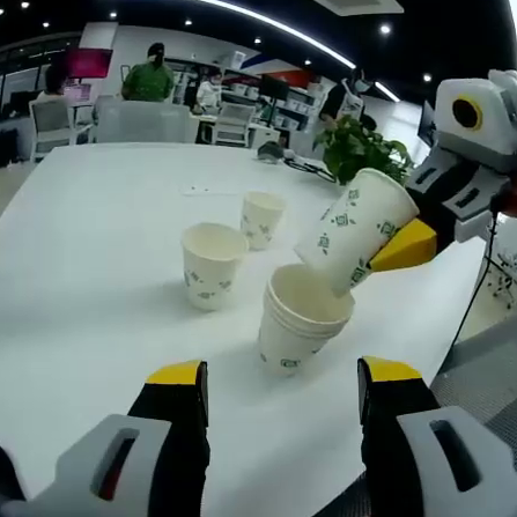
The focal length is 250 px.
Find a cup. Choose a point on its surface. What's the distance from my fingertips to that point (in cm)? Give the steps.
Where the fingertips would meet: at (275, 343), depth ~ 12.4 cm
Cup: at (355, 229), depth ~ 16.2 cm
Ahead = object depth - fingertip depth = 16.2 - 12.4 = 3.8 cm
Right of the fingertips ~ 5.4 cm
Down from the fingertips ~ -6.4 cm
Distance = sqrt(ahead**2 + right**2 + down**2) = sqrt(3.8**2 + 5.4**2 + (-6.4)**2) = 9.2 cm
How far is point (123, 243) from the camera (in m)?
0.33
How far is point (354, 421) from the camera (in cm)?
19.5
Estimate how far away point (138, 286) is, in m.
0.27
